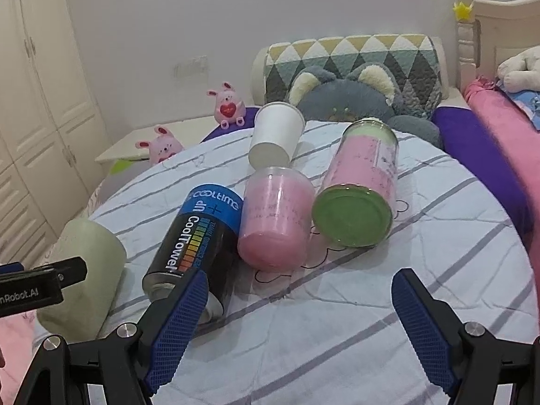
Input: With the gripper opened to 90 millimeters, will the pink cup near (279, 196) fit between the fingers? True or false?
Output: True.
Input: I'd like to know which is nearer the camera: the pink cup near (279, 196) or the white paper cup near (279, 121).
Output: The pink cup.
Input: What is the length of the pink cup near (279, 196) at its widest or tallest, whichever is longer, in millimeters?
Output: Approx. 87 millimeters.
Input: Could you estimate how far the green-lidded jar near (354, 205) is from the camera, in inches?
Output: Approx. 8.5 inches.
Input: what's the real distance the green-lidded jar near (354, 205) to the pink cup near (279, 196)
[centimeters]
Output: Approx. 5.9 centimeters.
